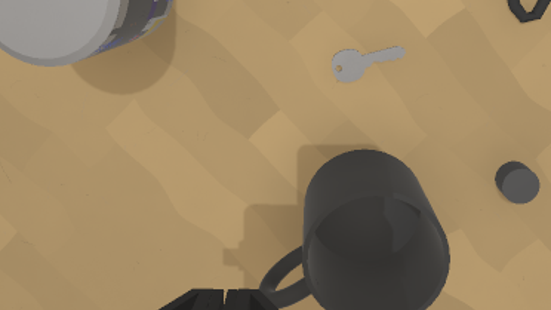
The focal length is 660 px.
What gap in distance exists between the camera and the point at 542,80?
15.57 inches

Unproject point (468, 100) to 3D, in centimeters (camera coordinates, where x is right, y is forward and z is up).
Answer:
(11.9, 40.1, 3.4)

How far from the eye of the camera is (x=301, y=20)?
1.292 ft

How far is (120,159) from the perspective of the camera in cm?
42.4

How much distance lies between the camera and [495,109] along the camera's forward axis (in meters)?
0.40

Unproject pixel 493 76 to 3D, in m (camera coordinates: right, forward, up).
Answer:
(0.133, 0.396, 0.048)

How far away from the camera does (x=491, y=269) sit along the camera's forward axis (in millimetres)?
430

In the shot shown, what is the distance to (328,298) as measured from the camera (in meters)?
0.36

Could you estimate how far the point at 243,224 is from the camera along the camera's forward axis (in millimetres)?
431

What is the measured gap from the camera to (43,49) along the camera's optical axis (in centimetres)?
28.4
